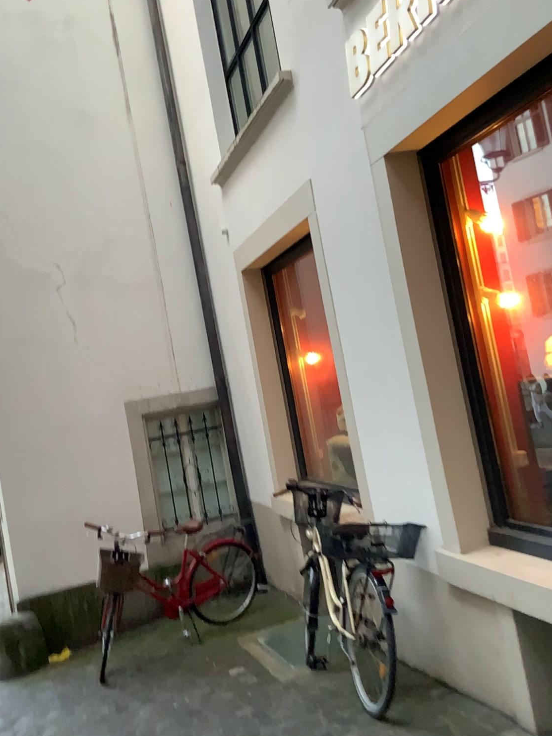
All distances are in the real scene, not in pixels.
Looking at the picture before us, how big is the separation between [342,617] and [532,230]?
2.35 meters

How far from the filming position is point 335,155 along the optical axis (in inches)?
170

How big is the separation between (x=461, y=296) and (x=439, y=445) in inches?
28.1

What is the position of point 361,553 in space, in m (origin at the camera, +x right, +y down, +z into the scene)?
(0.42, 0.91, 3.98)

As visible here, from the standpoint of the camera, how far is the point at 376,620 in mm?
4182

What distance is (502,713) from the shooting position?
12.0ft

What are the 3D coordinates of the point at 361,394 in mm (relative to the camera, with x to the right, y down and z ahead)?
(488, 146, 4558)

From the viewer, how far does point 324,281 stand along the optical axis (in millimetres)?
4848

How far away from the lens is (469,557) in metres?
3.60

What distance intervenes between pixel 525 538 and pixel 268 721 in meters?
1.79

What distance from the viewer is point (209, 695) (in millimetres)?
4992

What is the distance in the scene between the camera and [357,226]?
13.8ft

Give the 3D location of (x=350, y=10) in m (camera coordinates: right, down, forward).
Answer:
(0.37, -1.77, 3.84)

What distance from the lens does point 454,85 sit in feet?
10.1

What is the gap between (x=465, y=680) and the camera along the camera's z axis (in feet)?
13.0

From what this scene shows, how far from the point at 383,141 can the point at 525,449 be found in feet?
5.31
